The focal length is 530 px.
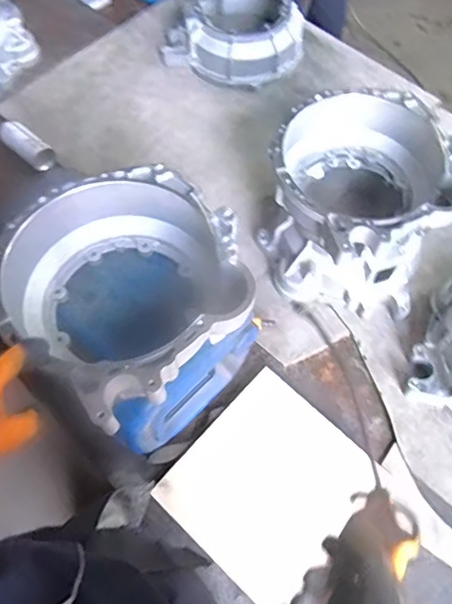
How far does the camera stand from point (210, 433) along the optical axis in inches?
36.95

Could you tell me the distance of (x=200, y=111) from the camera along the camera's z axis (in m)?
1.29

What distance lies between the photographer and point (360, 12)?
2.38 m

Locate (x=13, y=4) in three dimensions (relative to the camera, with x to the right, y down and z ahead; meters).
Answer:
(-0.556, -0.779, 1.388)

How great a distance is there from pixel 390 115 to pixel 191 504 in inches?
31.23

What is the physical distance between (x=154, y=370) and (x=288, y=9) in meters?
1.04

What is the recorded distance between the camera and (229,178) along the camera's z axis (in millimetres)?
1200

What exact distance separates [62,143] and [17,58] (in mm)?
320

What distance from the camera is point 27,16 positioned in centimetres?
141.0

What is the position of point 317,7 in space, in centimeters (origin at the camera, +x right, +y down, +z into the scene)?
(28.1, -90.1, 159.9)

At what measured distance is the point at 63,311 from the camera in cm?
81.3

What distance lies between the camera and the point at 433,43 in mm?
1993

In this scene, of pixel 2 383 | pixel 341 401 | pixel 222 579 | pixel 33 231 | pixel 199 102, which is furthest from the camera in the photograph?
pixel 199 102

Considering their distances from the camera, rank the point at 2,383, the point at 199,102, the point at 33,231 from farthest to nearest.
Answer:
the point at 199,102 > the point at 33,231 > the point at 2,383

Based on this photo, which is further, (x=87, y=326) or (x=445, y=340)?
(x=445, y=340)

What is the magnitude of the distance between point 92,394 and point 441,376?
0.63 metres

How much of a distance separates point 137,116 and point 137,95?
0.240 ft

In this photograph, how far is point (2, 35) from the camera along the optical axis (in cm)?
130.4

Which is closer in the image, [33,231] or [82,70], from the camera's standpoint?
[33,231]

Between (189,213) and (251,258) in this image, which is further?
(251,258)

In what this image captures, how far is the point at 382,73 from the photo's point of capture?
1.36m

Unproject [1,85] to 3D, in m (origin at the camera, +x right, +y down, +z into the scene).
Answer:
(-0.570, -0.548, 1.348)

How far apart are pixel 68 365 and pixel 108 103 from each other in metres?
0.89
